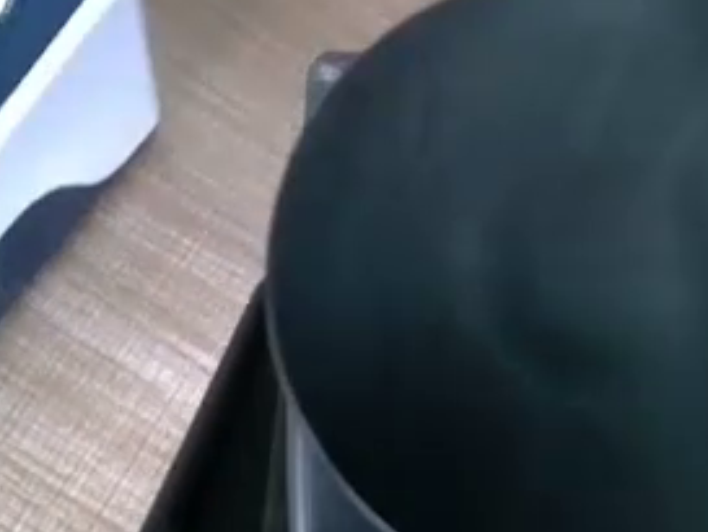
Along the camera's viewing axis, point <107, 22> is 6in out.
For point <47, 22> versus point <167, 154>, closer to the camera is point <47, 22>.
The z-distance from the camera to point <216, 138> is 9in.
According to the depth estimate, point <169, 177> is 9in from the camera.
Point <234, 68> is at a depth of 9in.
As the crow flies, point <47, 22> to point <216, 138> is 3in.
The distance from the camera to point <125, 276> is 8in.
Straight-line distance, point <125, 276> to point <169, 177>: 1in.
